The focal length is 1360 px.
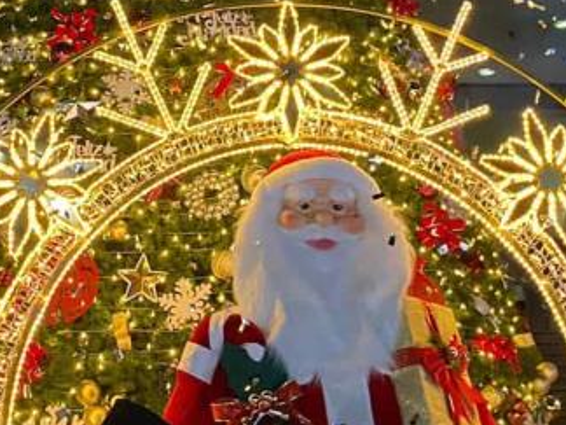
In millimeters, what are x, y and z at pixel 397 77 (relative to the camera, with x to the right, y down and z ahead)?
(455, -536, 5428)

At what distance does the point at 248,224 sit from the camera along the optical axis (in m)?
4.69

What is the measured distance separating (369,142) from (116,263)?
1586 mm

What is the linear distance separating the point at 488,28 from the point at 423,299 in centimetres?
1296

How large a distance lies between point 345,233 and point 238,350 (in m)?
0.53

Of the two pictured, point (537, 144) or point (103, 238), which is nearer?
point (537, 144)

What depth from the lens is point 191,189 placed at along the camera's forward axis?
5.55m

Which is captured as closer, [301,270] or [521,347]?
[301,270]

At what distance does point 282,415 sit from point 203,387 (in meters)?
0.31

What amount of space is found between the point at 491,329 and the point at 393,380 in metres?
1.10

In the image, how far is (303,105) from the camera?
4.27 m

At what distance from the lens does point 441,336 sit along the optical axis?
4.72 meters

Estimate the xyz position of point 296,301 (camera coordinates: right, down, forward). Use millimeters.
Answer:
(42, 294, 4541)

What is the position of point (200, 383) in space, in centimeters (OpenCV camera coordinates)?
(-27, 56, 452)

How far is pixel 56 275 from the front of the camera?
4.08 m

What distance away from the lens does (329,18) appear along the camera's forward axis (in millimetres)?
5612

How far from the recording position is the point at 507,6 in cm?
1634

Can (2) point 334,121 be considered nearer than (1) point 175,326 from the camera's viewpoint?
Yes

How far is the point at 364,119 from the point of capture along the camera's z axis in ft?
14.0

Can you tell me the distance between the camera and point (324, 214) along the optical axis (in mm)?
4616

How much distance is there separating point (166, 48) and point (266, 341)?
1532 millimetres
